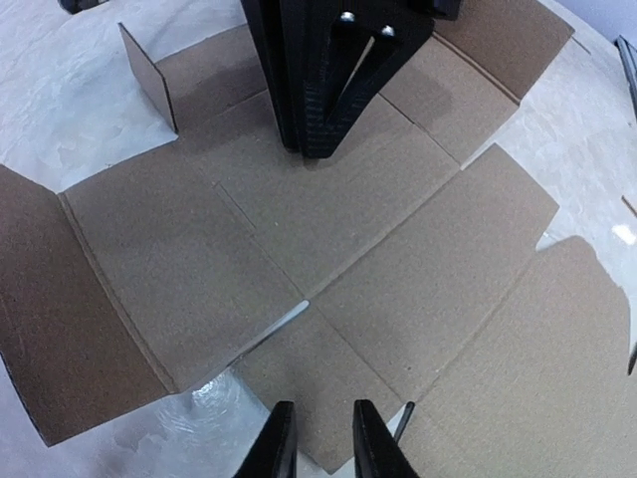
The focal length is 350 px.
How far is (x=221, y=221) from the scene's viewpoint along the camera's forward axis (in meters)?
0.15

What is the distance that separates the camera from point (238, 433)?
11.7cm

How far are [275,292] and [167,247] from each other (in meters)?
0.05

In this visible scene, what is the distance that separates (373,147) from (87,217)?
142mm

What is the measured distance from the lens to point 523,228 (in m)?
0.17

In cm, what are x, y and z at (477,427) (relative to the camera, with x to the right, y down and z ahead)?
(6.8, 8.1, 12.6)

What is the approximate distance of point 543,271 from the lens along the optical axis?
159 millimetres

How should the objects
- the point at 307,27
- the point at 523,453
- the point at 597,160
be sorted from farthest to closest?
the point at 597,160 → the point at 523,453 → the point at 307,27

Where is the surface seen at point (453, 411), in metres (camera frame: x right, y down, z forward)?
(0.056, 0.072, 0.128)

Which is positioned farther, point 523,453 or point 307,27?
point 523,453

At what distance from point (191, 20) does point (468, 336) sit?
0.26 m

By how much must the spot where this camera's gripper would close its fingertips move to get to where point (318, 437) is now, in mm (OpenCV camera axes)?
(-2, 23, 24)

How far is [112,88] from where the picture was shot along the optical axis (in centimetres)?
17.0

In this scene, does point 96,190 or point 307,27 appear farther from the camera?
point 96,190

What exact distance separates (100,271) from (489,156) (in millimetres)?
205

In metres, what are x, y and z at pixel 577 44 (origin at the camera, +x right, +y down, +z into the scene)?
(0.302, -0.229, 0.288)

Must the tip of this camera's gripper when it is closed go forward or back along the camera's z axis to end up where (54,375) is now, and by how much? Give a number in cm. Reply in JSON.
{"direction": "back", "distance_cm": 3.2}

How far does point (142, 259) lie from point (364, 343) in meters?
0.10

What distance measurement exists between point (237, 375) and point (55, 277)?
0.246 feet

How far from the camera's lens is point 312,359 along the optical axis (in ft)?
0.42

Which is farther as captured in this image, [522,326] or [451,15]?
[522,326]

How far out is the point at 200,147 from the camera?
0.522 feet

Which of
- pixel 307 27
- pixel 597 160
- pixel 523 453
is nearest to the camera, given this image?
pixel 307 27

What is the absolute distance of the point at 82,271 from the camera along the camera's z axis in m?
0.11

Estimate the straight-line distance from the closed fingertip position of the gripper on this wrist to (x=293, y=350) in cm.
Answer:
3.8

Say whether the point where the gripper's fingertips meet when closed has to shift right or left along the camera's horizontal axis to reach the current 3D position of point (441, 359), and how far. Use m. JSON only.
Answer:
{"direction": "right", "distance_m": 0.050}

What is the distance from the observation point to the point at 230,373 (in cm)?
12.5
